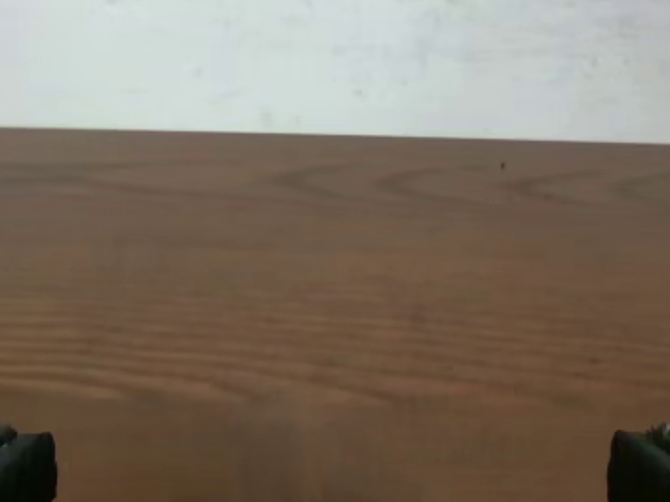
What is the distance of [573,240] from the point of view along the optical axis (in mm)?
463

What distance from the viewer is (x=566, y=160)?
579 millimetres

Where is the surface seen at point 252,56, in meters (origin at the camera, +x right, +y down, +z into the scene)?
(-0.077, -0.182, 0.575)

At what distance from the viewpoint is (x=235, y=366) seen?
34.6 cm

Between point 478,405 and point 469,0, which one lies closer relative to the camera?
point 478,405

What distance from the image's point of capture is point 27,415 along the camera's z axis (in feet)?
1.027

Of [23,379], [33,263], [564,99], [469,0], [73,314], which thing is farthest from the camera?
[564,99]

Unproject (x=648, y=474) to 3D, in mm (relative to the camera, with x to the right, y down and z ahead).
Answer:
(46, 33, 91)

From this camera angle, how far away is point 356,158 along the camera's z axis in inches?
22.59

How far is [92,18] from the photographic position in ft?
1.819

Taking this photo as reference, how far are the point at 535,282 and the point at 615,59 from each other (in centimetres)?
29.1

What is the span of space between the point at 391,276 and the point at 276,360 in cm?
10.8

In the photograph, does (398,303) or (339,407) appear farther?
(398,303)

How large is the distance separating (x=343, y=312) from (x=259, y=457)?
11.7 cm

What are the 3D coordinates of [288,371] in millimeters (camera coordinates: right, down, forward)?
(-26, 67, 343)

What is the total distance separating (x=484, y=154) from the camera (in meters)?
0.584

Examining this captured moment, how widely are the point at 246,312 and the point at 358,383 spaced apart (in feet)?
0.294

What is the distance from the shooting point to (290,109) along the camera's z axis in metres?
0.603

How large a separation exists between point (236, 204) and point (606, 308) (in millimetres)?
282

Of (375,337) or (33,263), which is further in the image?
(33,263)

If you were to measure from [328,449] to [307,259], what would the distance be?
162mm

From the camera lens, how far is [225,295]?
39.9 centimetres

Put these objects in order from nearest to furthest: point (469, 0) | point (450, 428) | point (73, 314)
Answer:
point (450, 428)
point (73, 314)
point (469, 0)
